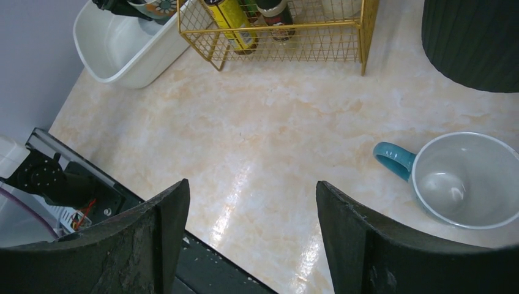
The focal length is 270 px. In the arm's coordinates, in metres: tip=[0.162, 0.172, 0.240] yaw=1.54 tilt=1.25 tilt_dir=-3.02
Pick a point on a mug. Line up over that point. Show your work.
Mug: at (460, 174)
Where the gripper would land: (322, 219)
Offset right in the picture ≈ 0.161 m
Offset up in the picture ≈ 0.044 m
Picture right, in the arm's axes = (cos(yaw), sin(yaw)) = (cos(1.54), sin(1.54)) = (0.031, 1.000)
Picture up, in the arm's axes = (-sin(yaw), cos(yaw)) = (-1.000, 0.031)
Move = offset right · picture right + offset up · picture up = 0.161 · (0.031, 1.000) + 0.044 · (-1.000, 0.031) = (-0.039, 0.162) m
Goal = tip + move = (0.162, 0.172) + (-0.039, 0.162) = (0.123, 0.334) m
Length of the move = √((-0.039)² + 0.162²) = 0.167 m
Already lined up (within 0.02 m)? 0.167 ≥ 0.02, so no
